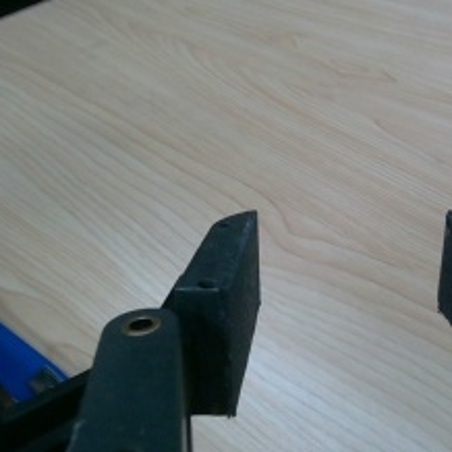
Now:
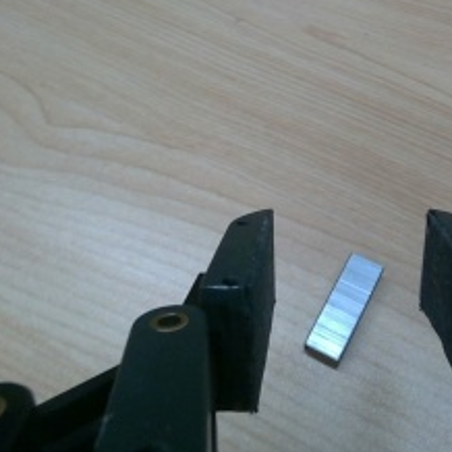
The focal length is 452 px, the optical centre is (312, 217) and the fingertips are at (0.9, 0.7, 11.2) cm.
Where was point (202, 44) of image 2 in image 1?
[410, 179]
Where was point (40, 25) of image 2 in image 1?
[279, 153]
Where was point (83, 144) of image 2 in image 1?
[318, 253]
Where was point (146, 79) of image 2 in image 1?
[366, 205]
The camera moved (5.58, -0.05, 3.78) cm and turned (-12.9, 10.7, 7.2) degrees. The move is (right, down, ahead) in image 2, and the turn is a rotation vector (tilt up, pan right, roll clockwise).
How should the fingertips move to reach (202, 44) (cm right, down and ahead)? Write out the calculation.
Same point in image 1: (410, 179)
Lens distortion: small
Corrected for the turn = (410, 179) rotated by (12.9, -10.7, -7.2) degrees = (314, 68)
Shift in x = 314 - 202 = 112 px
Pixels from centre = 314 - 312 = 2 px
Depth = (focal length × move right - pixels from centre × move ahead) / shift = (452 × 5.58 - 2 × 3.78) / 112 = (2522.16 - 7.56) / 112 = 2514.6 / 112 = 22.5 cm
Right of the camera = (x - centre x) × depth / focal length = (202 - 312) × 22.5 / 452 = -5.5 cm
Down from the camera = (y - centre y) × depth / focal length = (44 - 217) × 22.5 / 452 = -8.6 cm
Offset = (right, down, depth) - fingertips = (-5.5, -8.6, 22.5) - (0.9, 0.7, 11.2) = (-6.4, -9.3, 11.3) cm
Would closing now pinch that exact spot? no
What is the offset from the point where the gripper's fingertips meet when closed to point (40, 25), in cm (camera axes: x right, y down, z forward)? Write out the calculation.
Same point in image 1: (279, 153)
Lens distortion: small
Corrected for the turn = (279, 153) rotated by (12.9, -10.7, -7.2) degrees = (172, 50)
Shift in x = 172 - 40 = 132 px
Pixels from centre = 172 - 312 = -140 px
Depth = (focal length × move right - pixels from centre × move ahead) / shift = (452 × 5.58 - (-140) × 3.78) / 132 = (2522.16 - (-529.2)) / 132 = 3051.36 / 132 = 23.1 cm
Right of the camera = (x - centre x) × depth / focal length = (40 - 312) × 23.1 / 452 = -13.9 cm
Down from the camera = (y - centre y) × depth / focal length = (25 - 217) × 23.1 / 452 = -9.8 cm
Offset = (right, down, depth) - fingertips = (-13.9, -9.8, 23.1) - (0.9, 0.7, 11.2) = (-14.8, -10.5, 11.9) cm
Would closing now pinch that exact spot? no
